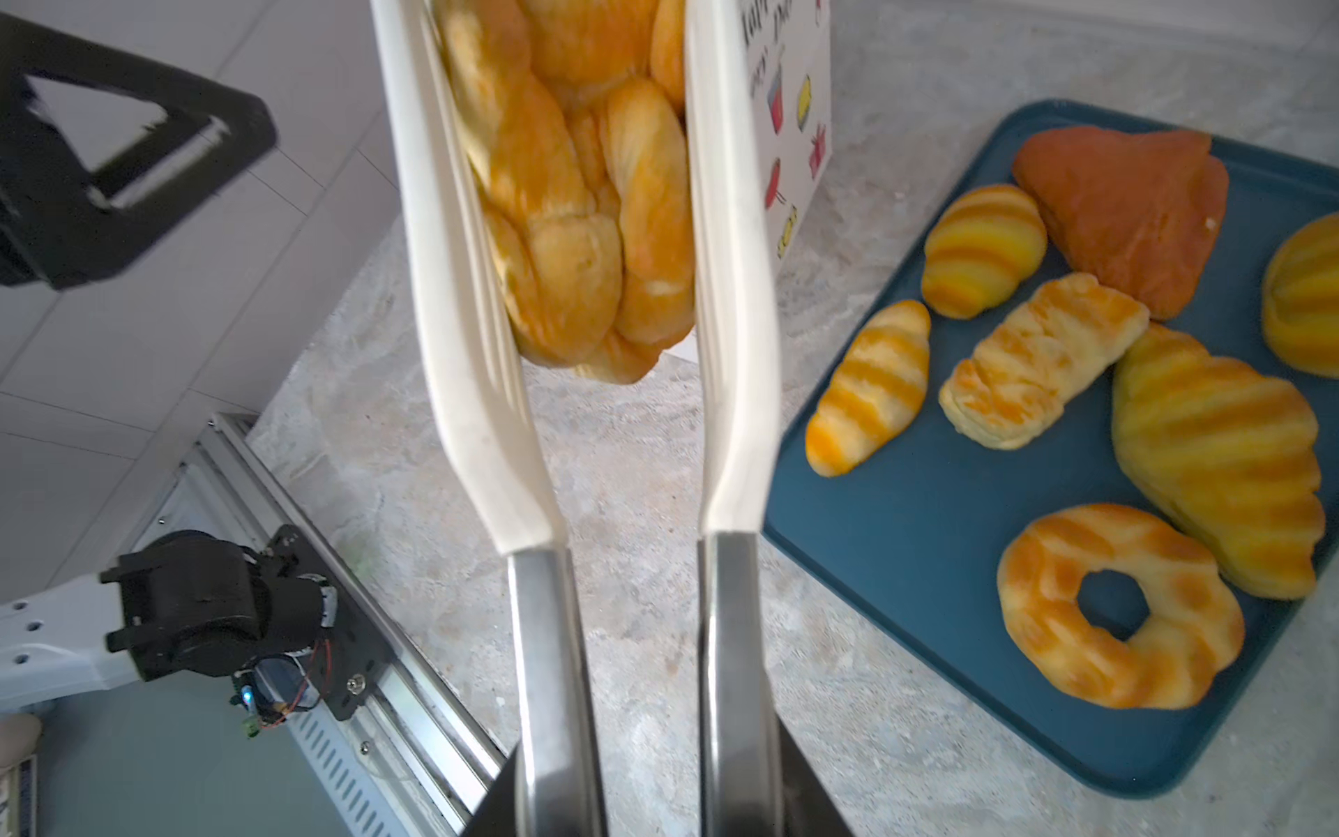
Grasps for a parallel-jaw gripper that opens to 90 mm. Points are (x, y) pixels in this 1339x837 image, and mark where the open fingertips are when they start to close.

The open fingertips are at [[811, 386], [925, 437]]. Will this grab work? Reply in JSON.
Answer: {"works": true}

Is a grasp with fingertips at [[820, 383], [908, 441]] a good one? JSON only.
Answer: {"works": true}

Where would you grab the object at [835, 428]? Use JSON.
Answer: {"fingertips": [[838, 344], [898, 449]]}

